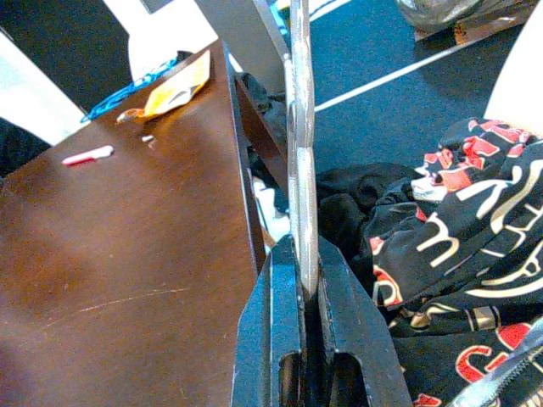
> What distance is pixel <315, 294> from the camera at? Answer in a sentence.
The distance from the camera to pixel <315, 294> comes out to 0.079 metres.
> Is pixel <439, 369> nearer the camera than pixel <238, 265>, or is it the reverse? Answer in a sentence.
Of pixel <439, 369> and pixel <238, 265>, the camera is closer to pixel <238, 265>.
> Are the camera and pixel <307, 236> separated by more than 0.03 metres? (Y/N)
Y
